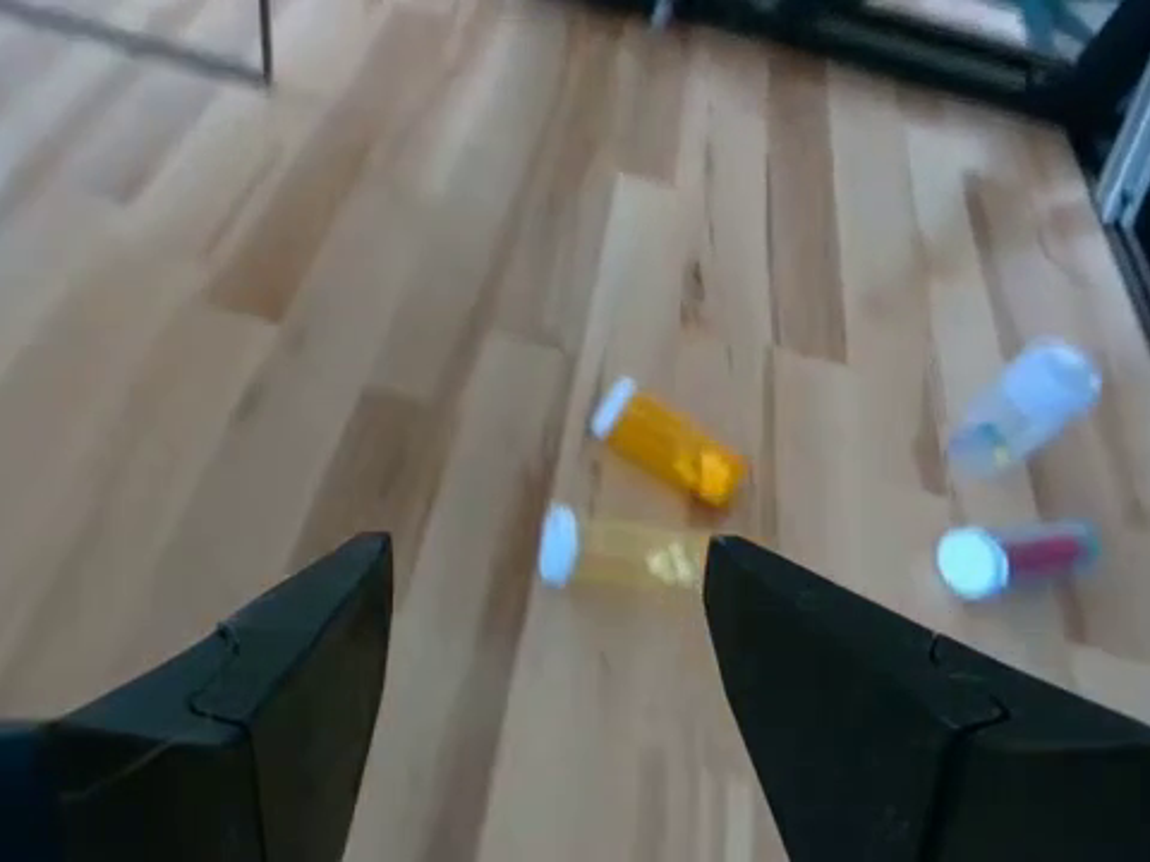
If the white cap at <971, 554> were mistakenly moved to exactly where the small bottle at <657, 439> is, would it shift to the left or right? Left.
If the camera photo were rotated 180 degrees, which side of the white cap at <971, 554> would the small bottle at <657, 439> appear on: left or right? Right.
